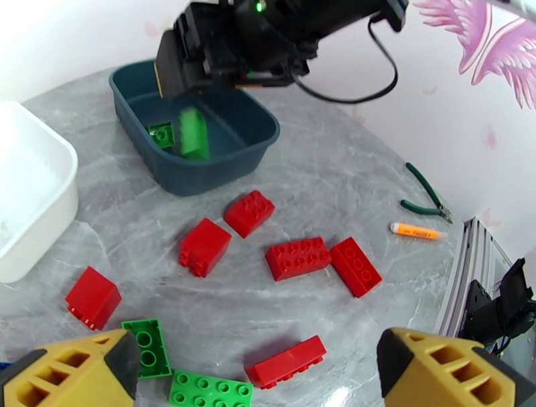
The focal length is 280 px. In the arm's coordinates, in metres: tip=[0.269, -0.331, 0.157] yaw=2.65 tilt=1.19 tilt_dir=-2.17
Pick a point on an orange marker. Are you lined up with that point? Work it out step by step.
Orange marker: at (419, 231)
Going straight down, the gripper lands at: (214, 377)
Error right in the image ≈ 0.291 m
Error up in the image ≈ 0.196 m
Image right, in the arm's axes = (cos(yaw), sin(yaw)) = (cos(2.65), sin(2.65)) = (-0.882, 0.472)
Image up, in the arm's axes = (-sin(yaw), cos(yaw)) = (-0.472, -0.882)
Move = error right × image right + error up × image up = 0.291 × (-0.882, 0.472) + 0.196 × (-0.472, -0.882) = (-0.349, -0.036) m
New position = tip + move = (0.269, -0.331) + (-0.349, -0.036) = (-0.080, -0.367) m
Length of the move = √((-0.349)² + (-0.036)²) = 0.351 m
Lined up (within 0.02 m)? 0.351 ≥ 0.02, so no
